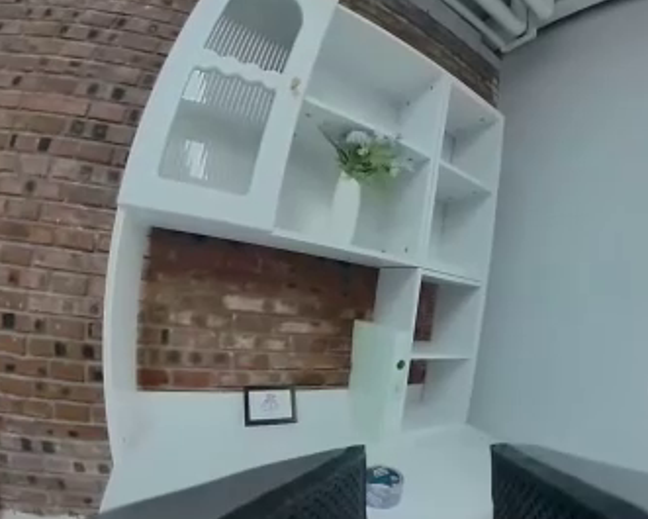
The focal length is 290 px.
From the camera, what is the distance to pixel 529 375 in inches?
36.95

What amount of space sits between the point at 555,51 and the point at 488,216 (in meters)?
1.12

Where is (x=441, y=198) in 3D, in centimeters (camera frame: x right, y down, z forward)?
(44.4, -24.9, 108.8)

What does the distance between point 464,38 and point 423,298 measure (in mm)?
1449

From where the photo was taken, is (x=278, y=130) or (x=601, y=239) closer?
(x=278, y=130)

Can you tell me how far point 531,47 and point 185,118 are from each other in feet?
5.78

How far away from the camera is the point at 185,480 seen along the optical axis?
0.53m

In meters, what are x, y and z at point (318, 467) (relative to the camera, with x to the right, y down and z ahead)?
(-0.006, 0.070, 0.090)

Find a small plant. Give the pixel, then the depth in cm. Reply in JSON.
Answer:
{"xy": [369, 153], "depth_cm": 73.1}

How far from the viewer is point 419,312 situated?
3.809 feet

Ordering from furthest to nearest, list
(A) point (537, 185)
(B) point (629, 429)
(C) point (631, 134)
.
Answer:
(A) point (537, 185) > (C) point (631, 134) > (B) point (629, 429)

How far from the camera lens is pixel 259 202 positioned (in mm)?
637

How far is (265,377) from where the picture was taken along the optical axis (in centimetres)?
95.4

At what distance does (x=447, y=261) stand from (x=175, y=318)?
3.069ft

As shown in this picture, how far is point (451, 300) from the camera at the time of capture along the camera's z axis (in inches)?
39.49

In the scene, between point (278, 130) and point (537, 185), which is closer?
point (278, 130)

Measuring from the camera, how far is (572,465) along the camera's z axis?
57mm

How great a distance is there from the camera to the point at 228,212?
0.62 meters
